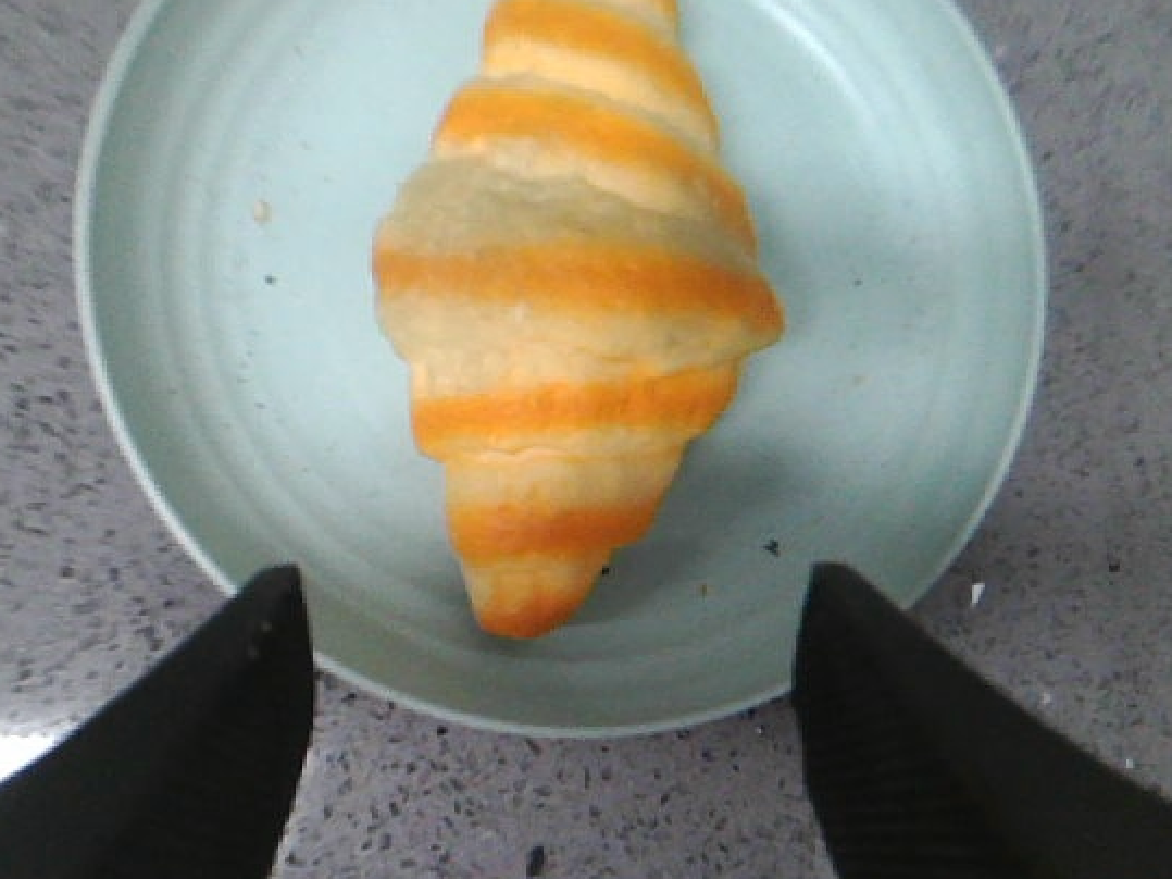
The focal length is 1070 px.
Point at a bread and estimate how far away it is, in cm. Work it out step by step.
Location: (575, 294)
Edges: (383, 330), (746, 207)
Size in the image = sqrt((746 - 383)^2 + (330 - 207)^2) = 383 px
Actual size: about 7.6 cm
Depth = focal length * actual size / size in the image = 1070 * 7.6 / 383 = 21.2 cm
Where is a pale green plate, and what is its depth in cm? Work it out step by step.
Location: (290, 62)
Edges: (81, 294), (1042, 294)
Size in the image = 1042 - 81 = 961 px
Actual size: about 19.8 cm
Depth = focal length * actual size / size in the image = 1070 * 19.8 / 961 = 22.0 cm
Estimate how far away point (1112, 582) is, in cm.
25.7
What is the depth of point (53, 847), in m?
0.070
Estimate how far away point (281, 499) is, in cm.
22.1
